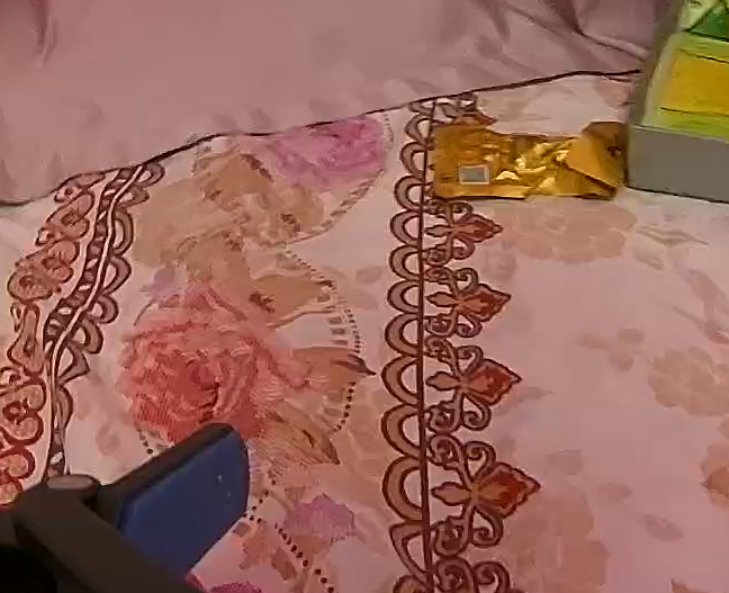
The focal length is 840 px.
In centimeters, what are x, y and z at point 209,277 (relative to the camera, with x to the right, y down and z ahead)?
(-6.7, -0.8, 36.0)

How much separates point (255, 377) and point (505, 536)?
0.12 meters

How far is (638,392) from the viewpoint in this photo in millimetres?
295

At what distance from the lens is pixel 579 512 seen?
0.848ft

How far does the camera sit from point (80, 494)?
105 millimetres

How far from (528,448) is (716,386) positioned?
0.254ft

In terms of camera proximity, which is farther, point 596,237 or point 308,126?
point 308,126

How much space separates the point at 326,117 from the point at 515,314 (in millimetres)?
184

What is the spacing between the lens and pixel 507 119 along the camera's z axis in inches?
17.84

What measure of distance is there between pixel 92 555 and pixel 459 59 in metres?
0.47

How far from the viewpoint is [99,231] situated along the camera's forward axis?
0.39 meters

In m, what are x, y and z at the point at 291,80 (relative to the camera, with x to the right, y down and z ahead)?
(-0.046, -0.129, 0.493)

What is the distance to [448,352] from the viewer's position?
0.32 meters

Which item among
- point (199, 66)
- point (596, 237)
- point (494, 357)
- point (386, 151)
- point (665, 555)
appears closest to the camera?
point (665, 555)

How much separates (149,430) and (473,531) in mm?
125

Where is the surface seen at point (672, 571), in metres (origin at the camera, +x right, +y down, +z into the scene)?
(0.092, 0.087, 0.237)

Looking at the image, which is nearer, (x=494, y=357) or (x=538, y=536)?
(x=538, y=536)

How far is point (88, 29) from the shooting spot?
0.52m

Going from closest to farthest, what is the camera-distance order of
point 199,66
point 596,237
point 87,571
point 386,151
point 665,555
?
point 87,571
point 665,555
point 596,237
point 386,151
point 199,66

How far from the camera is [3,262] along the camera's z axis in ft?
1.25

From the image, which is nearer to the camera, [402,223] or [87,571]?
[87,571]

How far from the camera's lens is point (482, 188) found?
1.320ft

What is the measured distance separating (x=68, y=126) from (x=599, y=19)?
358 mm
